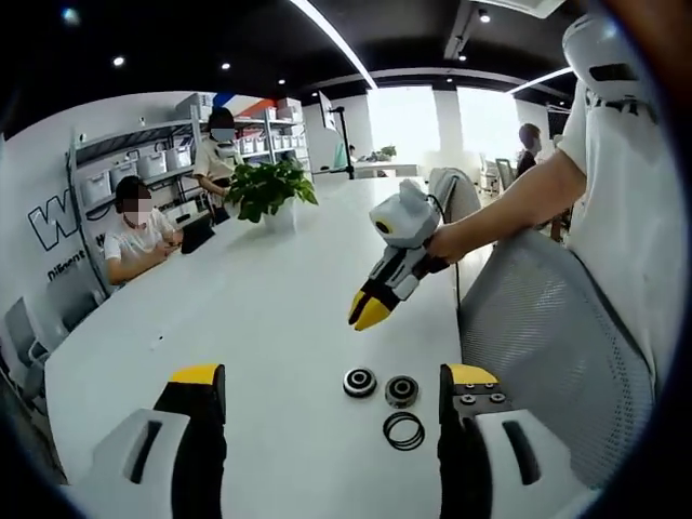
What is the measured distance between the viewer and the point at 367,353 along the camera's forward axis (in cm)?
32.5

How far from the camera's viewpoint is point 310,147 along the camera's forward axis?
208.82 inches

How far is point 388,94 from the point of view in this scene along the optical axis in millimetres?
4557

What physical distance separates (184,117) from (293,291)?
2.81 m

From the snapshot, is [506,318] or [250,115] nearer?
[506,318]

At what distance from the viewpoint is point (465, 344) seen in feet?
1.03

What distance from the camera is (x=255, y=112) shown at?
314.2 centimetres

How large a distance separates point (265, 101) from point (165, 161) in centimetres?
314.5

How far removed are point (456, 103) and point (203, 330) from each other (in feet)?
21.28

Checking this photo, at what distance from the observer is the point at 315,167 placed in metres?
5.45

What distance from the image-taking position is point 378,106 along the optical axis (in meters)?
4.77

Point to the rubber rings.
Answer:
(406, 431)

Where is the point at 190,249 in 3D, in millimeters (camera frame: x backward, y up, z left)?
(-878, 61, 680)

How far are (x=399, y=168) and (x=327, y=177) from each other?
65.98 inches

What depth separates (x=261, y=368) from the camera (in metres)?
0.32

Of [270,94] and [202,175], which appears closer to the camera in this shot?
[202,175]

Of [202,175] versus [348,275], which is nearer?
[348,275]

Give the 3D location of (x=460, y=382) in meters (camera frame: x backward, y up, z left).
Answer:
(-0.085, -0.055, -0.055)
